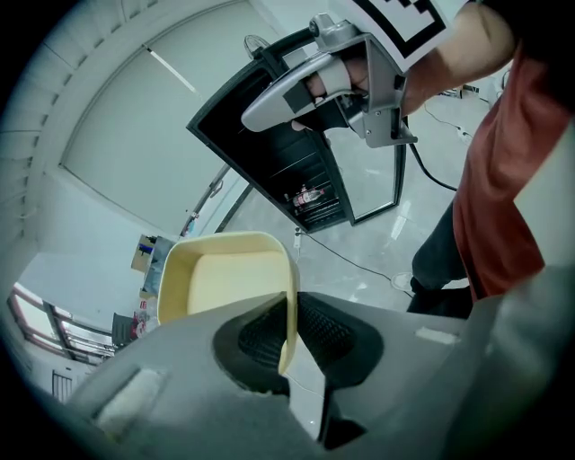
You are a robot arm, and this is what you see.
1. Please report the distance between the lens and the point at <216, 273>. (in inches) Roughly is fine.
6 in
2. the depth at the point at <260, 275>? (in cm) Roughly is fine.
14 cm
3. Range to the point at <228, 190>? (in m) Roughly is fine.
1.83 m
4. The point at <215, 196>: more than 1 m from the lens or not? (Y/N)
Y
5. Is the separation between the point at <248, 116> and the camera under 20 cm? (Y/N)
Y
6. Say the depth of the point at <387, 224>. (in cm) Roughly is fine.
83 cm
